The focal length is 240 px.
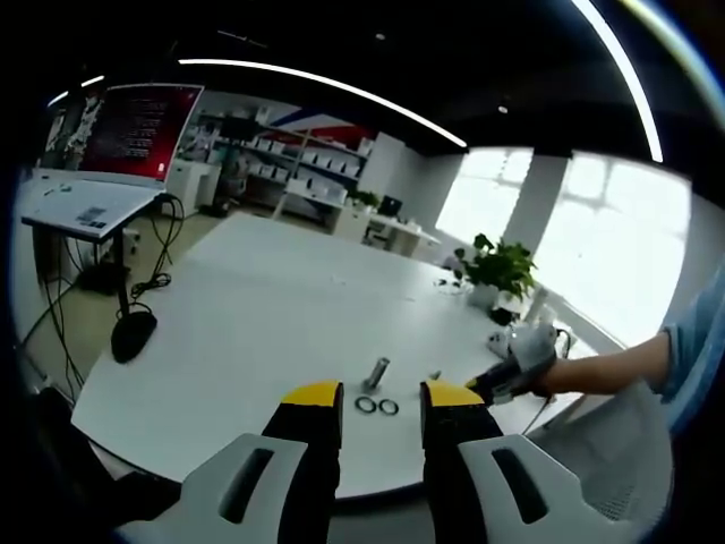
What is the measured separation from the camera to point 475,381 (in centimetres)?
36.6

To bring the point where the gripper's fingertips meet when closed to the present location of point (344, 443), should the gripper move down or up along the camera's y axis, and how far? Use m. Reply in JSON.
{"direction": "down", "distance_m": 0.169}

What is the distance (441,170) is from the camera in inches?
191.26

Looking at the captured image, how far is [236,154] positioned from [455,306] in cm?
432.4

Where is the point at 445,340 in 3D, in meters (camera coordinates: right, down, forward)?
(0.193, 0.181, 0.639)

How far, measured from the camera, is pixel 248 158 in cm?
463.3

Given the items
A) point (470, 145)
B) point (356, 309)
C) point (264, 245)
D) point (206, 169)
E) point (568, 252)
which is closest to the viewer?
point (356, 309)

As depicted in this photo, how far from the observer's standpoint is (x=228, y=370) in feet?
0.932

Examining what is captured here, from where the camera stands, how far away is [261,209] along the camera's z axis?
463.7 centimetres

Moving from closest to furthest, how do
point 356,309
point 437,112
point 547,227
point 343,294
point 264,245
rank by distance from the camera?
point 356,309 → point 343,294 → point 264,245 → point 547,227 → point 437,112

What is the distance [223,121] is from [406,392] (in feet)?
15.343

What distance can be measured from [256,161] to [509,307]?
5.857 meters

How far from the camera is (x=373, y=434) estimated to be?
287 mm

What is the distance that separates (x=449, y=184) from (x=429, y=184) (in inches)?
29.56

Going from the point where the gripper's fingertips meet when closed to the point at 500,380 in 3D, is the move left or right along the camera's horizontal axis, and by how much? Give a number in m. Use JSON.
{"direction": "right", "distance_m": 0.201}

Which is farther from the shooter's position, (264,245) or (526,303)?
(526,303)

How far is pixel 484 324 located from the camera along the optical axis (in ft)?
2.875

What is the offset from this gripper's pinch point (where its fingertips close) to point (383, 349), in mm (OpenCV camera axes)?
(16, 106, 372)

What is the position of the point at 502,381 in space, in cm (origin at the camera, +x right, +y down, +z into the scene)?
(20.1, 16.8, 31.9)

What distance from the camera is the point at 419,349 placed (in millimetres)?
550

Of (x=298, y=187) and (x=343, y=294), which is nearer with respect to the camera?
(x=343, y=294)

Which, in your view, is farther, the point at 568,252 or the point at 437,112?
the point at 437,112

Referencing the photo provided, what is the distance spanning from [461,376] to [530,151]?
375.5 centimetres

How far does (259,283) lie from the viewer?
1.774 ft

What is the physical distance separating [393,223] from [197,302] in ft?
10.421

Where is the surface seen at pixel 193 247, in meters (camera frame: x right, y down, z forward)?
(-0.541, -0.084, 0.549)

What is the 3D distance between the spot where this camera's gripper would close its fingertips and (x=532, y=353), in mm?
281
